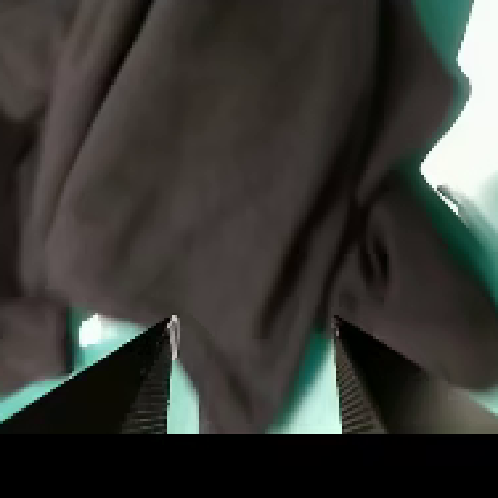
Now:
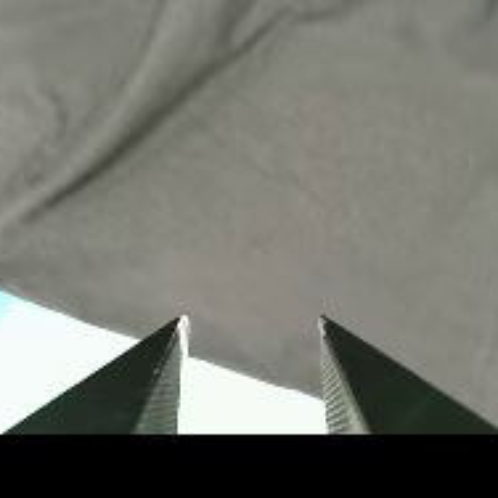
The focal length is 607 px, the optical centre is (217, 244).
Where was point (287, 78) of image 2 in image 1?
out of view
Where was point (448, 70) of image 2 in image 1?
out of view
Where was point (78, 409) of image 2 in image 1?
on the gripper
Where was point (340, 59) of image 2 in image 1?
out of view
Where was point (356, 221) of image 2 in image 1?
out of view
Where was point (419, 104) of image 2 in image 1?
out of view
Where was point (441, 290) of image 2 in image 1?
out of view
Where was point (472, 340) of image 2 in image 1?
out of view
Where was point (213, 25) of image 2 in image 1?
out of view
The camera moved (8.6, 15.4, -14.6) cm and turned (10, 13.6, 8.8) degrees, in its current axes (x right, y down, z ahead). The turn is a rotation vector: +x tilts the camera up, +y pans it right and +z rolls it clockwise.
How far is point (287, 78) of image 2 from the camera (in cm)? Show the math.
In image 1: out of view, so can't triangulate
Estimated depth ≈ 33.7 cm
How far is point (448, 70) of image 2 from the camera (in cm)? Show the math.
In image 1: out of view, so can't triangulate
Estimated depth ≈ 30.6 cm
